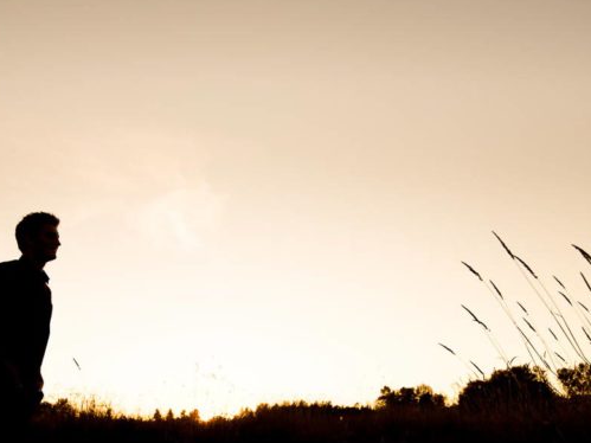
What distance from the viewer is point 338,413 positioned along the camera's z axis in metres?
7.81

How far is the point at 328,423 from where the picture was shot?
6.31 m

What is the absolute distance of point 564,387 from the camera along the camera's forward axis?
14.9 feet

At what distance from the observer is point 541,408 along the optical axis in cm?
454

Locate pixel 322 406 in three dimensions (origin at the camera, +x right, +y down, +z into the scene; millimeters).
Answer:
(421, 2874, 9058)

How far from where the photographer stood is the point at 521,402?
4.68m

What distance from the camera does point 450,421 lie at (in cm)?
516

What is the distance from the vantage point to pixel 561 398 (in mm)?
4566

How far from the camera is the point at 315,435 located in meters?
5.31

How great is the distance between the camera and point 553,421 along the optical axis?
3.61 meters
